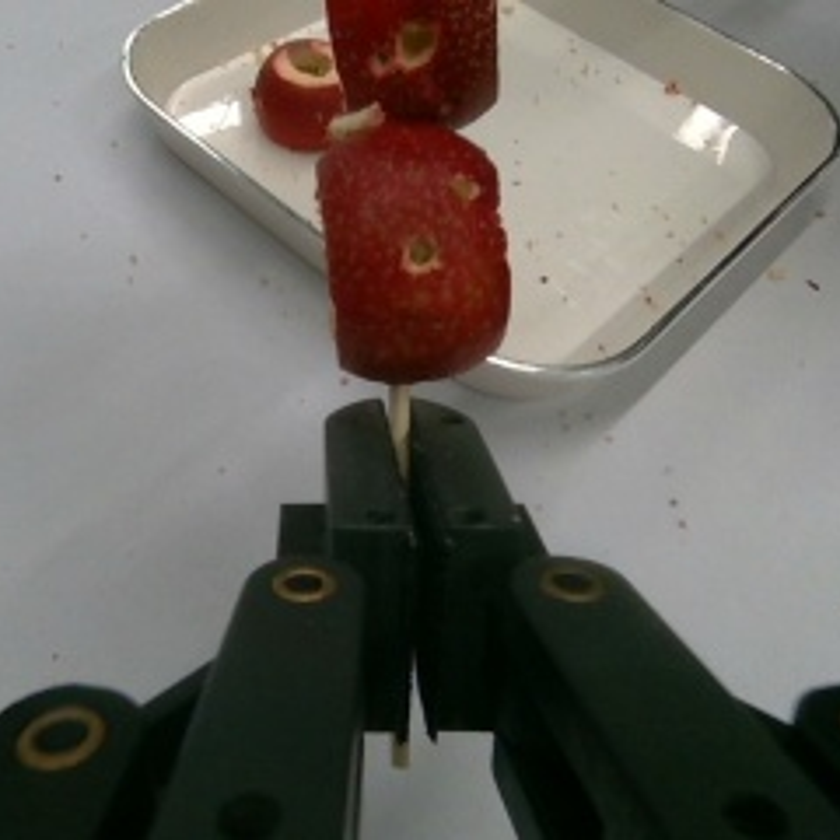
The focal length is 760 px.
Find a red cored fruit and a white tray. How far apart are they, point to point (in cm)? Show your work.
Red cored fruit: pixel (411, 183), depth ≈ 7.9 cm
White tray: pixel (656, 138), depth ≈ 21.4 cm
Offset in the image plane ≈ 10.4 cm
Depth offset = 21.4 - 7.9 = 13.5 cm
Total distance = √(offset in the image plane² + depth offset²) = √(10.4² + 13.5²) = 17.0 cm
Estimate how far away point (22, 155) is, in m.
0.19
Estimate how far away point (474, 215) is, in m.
0.08
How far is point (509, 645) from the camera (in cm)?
7.0
